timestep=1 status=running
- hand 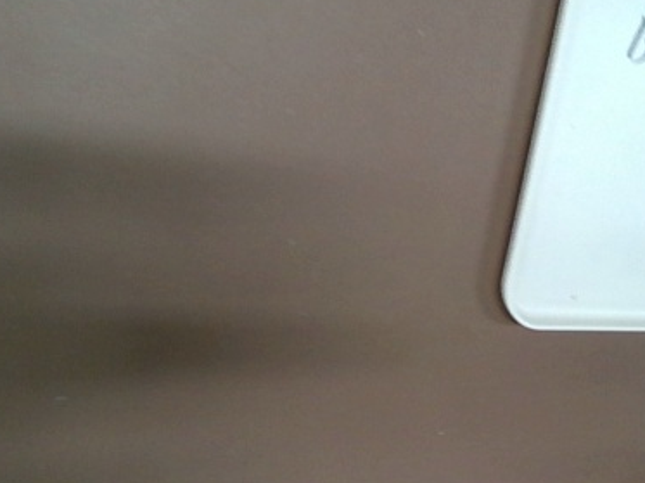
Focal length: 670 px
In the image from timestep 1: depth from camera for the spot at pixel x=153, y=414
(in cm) It's 37.6 cm away.
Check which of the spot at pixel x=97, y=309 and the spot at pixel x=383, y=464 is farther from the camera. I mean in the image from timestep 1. Farther: the spot at pixel x=383, y=464
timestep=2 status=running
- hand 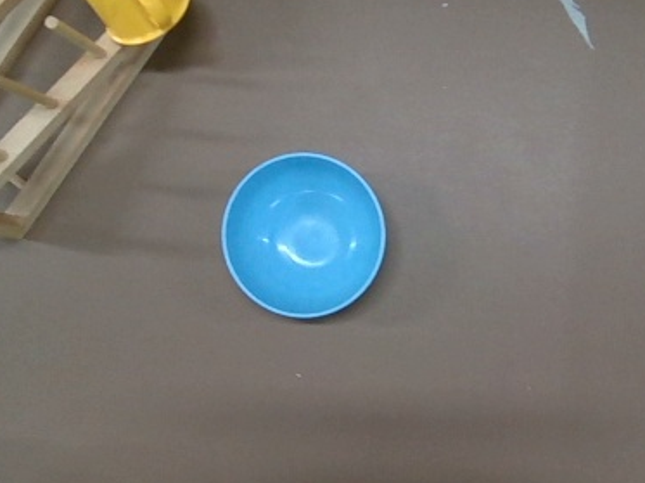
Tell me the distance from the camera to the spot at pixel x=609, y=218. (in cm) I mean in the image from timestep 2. The depth is 56.9 cm.
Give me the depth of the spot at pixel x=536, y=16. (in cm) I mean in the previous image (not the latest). 38.8 cm, roughly.
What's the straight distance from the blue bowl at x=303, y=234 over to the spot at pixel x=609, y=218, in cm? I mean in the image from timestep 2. Roughly 27.0 cm.
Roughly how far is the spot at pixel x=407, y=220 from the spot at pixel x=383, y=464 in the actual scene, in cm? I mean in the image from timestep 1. Looks like 16.5 cm.
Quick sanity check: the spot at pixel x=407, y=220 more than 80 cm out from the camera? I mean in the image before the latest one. no
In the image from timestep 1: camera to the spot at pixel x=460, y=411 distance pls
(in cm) I'd say 44.2 cm.
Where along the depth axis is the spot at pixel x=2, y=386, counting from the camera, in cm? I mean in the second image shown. I'd say 65.0 cm.
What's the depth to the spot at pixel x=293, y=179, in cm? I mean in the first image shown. 36.8 cm from the camera.
